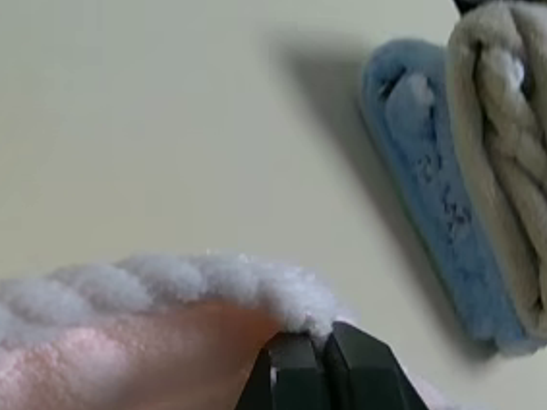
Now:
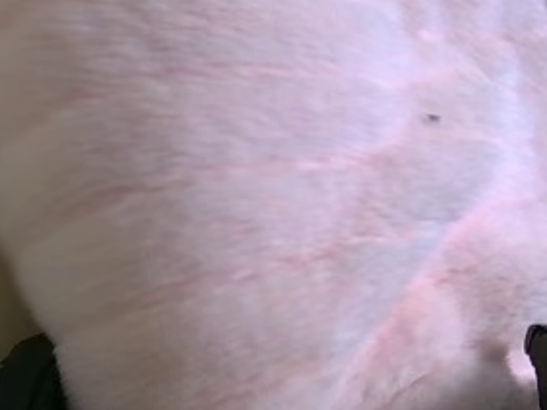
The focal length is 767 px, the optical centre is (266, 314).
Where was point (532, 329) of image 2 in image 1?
out of view
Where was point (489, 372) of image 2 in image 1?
out of view
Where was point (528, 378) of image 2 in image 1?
out of view
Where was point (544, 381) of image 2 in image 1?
out of view
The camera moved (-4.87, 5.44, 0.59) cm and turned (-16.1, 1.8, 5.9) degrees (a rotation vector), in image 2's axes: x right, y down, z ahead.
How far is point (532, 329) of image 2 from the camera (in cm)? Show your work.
In image 1: out of view, so can't triangulate
Estimated depth ≈ 12.9 cm
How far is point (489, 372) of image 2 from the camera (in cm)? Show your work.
In image 1: out of view, so can't triangulate
Estimated depth ≈ 12.7 cm
